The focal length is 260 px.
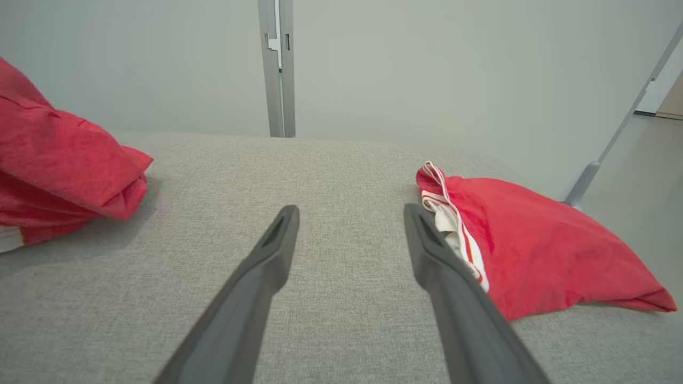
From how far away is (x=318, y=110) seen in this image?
692mm

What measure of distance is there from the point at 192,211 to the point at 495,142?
31.85 inches

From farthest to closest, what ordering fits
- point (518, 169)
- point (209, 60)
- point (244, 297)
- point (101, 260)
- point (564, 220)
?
point (518, 169), point (209, 60), point (564, 220), point (101, 260), point (244, 297)

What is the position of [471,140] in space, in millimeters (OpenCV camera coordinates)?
(383, -150, 759)

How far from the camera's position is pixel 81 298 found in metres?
0.181

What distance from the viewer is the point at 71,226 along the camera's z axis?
22.0 cm

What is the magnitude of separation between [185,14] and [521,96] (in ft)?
2.773

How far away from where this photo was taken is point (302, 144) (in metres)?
0.421

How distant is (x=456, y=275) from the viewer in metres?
0.075

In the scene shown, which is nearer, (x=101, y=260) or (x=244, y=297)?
(x=244, y=297)

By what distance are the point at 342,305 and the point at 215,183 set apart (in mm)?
200

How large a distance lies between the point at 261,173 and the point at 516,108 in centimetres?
72.8

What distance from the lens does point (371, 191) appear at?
0.313 metres

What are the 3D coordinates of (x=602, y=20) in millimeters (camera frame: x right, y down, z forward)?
(633, -414, 587)

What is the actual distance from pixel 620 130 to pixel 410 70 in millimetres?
705

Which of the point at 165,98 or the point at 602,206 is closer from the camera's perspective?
the point at 165,98

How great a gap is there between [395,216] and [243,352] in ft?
0.773

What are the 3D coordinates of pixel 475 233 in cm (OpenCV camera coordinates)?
(12.2, 3.8, 23.6)

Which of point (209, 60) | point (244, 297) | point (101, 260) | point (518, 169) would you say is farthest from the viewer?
point (518, 169)

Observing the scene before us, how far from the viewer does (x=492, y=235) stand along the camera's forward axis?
0.228 meters

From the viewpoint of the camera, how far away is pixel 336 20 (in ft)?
1.887

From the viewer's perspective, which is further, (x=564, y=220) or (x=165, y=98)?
(x=165, y=98)

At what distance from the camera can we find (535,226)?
9.40 inches
